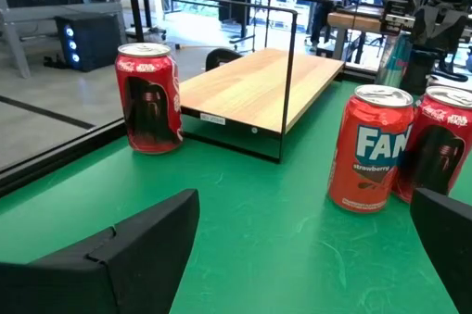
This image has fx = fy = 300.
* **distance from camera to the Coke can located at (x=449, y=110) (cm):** 28
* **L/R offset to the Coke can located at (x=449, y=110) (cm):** 15 right
